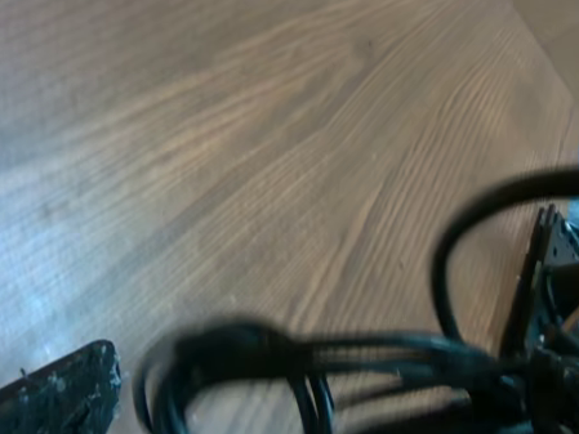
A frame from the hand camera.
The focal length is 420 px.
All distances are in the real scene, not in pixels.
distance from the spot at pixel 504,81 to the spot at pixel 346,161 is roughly 41 centimeters
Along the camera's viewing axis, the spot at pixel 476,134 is 51 centimeters out.
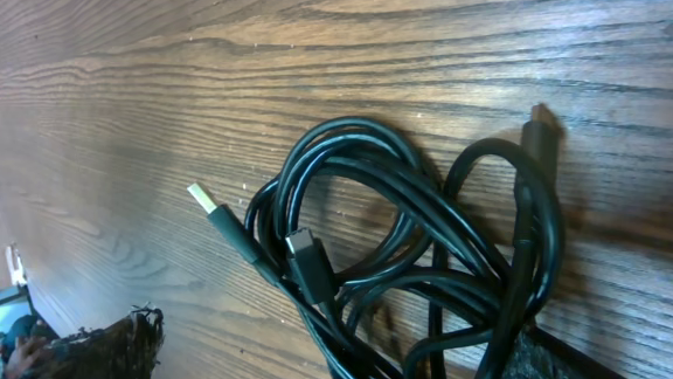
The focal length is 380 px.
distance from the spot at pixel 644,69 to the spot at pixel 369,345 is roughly 15 centimeters
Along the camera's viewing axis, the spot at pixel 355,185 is 16 centimeters out.
